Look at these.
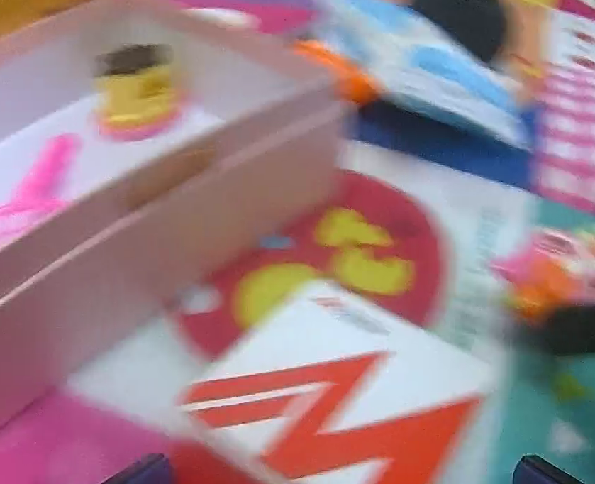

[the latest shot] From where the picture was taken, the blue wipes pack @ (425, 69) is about 25 cm away.
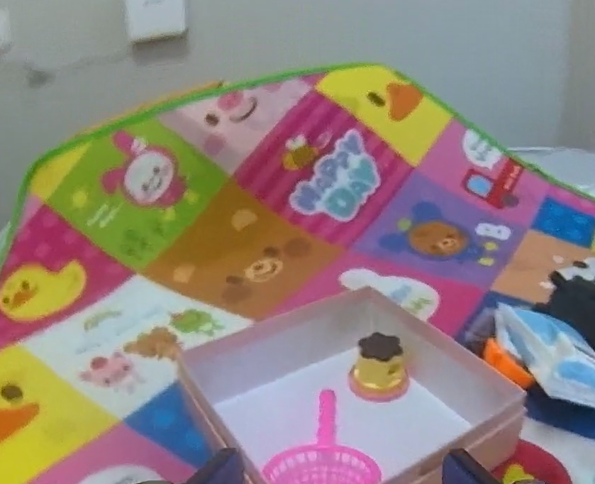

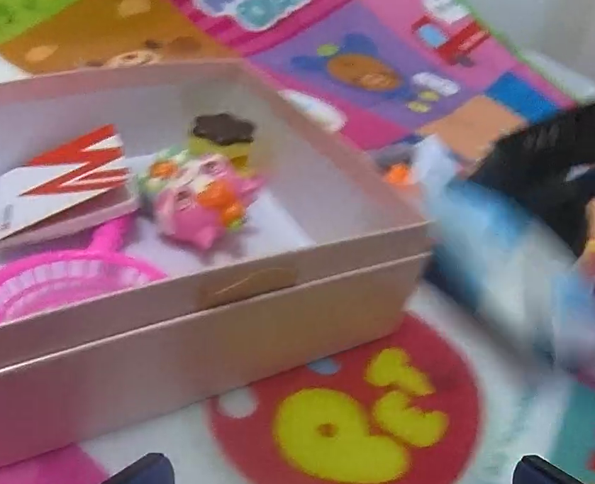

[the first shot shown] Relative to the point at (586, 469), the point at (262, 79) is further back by 11 cm.
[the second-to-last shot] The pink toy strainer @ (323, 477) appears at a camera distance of 34 cm.
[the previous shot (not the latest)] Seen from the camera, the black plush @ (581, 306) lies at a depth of 46 cm.
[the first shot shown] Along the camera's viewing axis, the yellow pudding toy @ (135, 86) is 28 cm out.
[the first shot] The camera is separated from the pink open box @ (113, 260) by 18 cm.
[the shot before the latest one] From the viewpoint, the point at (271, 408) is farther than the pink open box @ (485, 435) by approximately 11 cm.
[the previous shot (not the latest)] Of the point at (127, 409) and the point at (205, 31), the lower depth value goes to the point at (127, 409).
